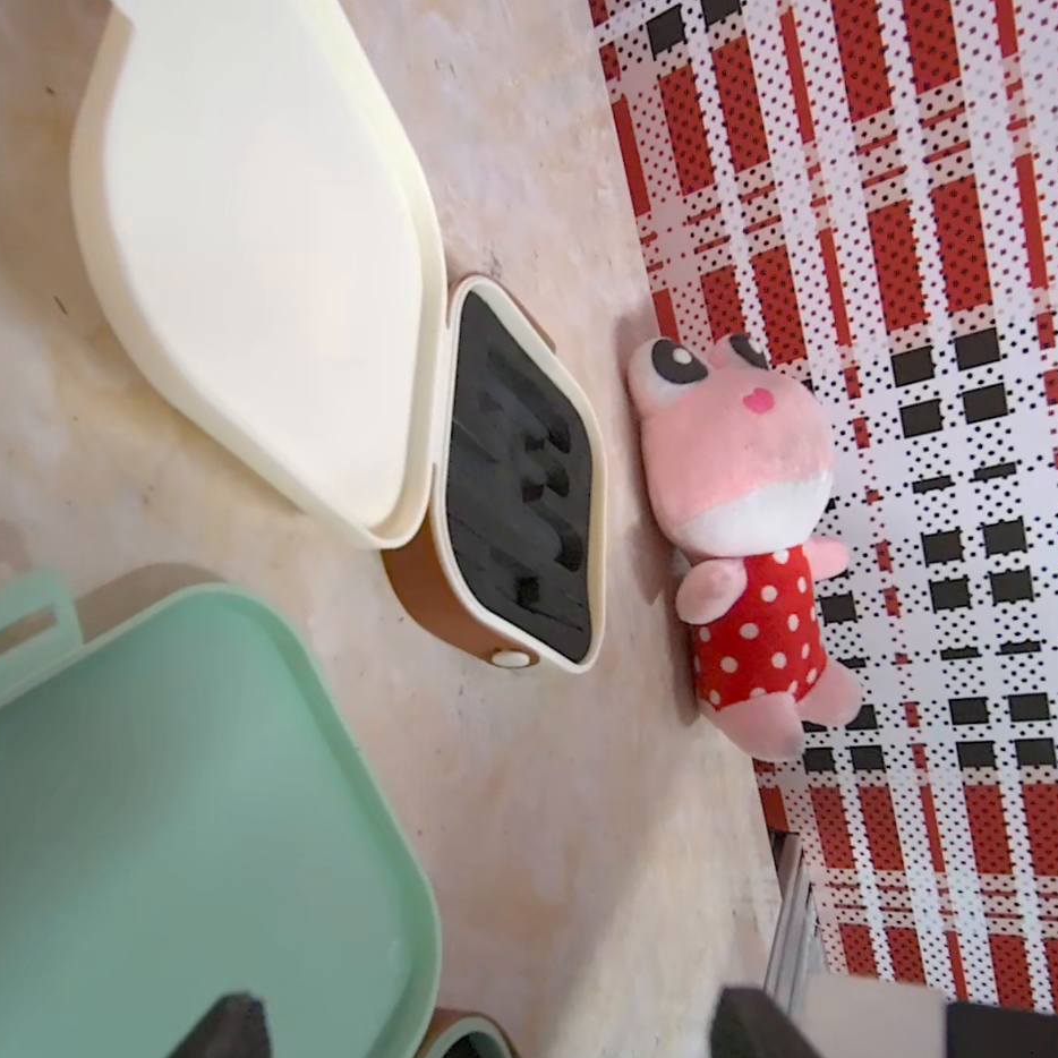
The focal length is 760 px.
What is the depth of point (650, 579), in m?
0.388
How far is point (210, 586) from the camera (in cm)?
15.5
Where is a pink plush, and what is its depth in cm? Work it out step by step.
Location: (737, 433)
Opposite edges: (719, 346), (791, 758)
Size in pixels = √((791 − 719)² + (758 − 346)²) = 418 px
True size ≈ 19.6 cm
Distance = focal length × true size / size in pixels = 760 × 19.6 / 418 = 35.6 cm
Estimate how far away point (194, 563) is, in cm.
15.5
